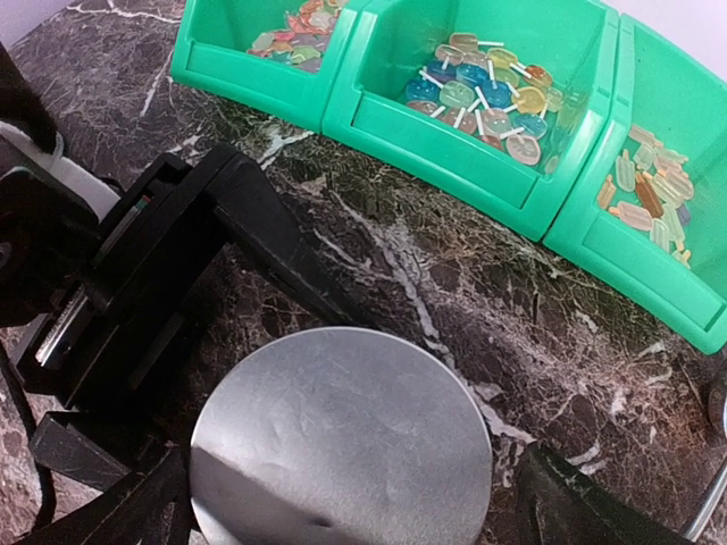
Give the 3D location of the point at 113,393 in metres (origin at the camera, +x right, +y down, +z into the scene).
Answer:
(-0.097, 0.049, 0.133)

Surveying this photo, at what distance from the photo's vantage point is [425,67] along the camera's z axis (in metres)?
0.24

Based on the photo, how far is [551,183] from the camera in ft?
0.50

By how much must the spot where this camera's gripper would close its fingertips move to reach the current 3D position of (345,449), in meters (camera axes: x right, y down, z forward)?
(-0.002, -0.007, -0.002)

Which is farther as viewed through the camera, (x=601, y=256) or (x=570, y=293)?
(x=570, y=293)

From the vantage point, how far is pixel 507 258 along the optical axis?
193 millimetres

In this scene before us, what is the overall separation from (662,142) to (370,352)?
0.955ft

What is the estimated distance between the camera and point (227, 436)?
0.307 ft

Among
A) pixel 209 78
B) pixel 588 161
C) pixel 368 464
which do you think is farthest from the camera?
pixel 209 78

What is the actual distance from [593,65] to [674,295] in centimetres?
12.3

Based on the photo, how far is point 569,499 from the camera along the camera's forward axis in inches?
2.63

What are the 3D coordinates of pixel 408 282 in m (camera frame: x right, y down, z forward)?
(0.027, 0.004, 0.187)

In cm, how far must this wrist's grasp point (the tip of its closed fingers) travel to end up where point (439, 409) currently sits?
2.8

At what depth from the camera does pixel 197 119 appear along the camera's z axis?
0.765 feet

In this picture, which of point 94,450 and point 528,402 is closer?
point 94,450

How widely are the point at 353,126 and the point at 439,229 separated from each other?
0.07m

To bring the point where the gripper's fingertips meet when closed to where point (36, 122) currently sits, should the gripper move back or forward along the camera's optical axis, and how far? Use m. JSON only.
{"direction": "back", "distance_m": 0.032}

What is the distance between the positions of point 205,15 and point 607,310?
296 mm

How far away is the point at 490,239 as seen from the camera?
0.20m

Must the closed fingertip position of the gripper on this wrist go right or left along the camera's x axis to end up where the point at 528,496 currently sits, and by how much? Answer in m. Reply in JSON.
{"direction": "right", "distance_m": 0.048}

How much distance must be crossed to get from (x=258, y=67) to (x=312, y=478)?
197 mm

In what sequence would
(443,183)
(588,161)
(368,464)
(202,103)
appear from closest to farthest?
1. (368,464)
2. (588,161)
3. (443,183)
4. (202,103)

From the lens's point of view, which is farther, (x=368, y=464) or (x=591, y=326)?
(x=591, y=326)

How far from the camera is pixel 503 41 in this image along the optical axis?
24.5cm

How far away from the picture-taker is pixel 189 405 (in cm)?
16.2

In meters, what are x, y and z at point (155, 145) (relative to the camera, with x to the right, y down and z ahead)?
(-0.130, -0.084, 0.225)

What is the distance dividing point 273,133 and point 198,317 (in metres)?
0.12
